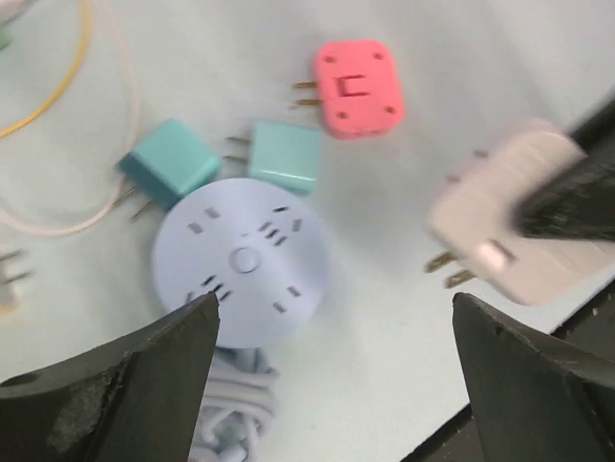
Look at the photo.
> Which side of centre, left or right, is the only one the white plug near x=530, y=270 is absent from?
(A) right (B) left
(B) left
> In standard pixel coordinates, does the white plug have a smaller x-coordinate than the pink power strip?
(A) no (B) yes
(A) no
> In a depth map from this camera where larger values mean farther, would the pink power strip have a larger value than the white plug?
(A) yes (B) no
(A) yes
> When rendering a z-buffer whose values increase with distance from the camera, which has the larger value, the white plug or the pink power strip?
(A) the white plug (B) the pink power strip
(B) the pink power strip
